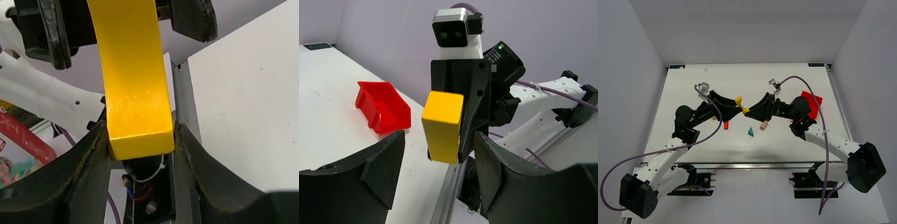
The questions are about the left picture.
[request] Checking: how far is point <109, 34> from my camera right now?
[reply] 137 mm
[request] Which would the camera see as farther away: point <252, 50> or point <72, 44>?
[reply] point <252, 50>
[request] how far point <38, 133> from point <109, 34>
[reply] 778 mm
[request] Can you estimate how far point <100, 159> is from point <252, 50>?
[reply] 593 mm
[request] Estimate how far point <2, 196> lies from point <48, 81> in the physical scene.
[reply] 447 mm
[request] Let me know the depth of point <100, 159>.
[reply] 103 mm
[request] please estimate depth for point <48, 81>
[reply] 501 mm
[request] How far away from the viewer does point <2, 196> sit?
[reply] 74 mm
